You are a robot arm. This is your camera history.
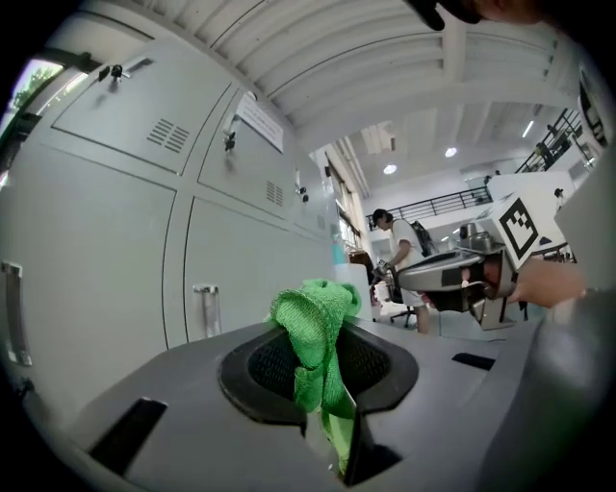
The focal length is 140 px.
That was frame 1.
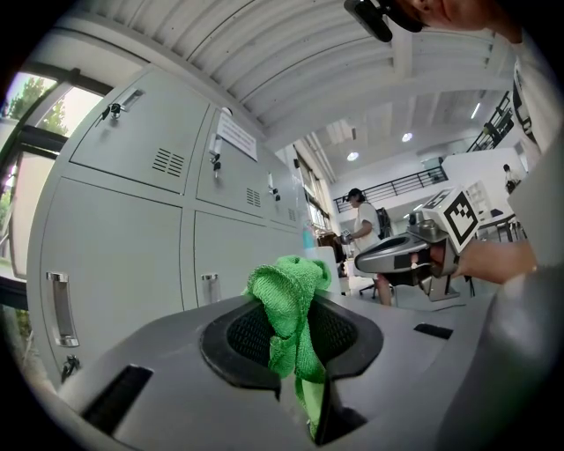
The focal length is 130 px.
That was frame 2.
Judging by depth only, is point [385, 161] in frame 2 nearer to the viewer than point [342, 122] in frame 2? no
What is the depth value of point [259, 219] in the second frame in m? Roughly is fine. about 0.5 m
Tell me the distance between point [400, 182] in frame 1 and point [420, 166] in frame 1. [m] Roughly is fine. about 1.1 m
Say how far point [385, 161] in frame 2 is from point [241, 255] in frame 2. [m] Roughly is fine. about 7.6 m
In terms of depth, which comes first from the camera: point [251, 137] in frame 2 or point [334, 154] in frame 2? point [251, 137] in frame 2
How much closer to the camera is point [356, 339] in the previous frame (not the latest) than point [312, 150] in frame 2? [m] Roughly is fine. 4.5 m
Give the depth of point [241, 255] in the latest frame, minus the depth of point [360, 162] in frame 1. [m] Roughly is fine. -4.4 m
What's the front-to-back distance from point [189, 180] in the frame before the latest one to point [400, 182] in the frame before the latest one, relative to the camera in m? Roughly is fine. about 5.4 m
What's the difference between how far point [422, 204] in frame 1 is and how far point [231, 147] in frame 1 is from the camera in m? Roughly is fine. about 4.9 m
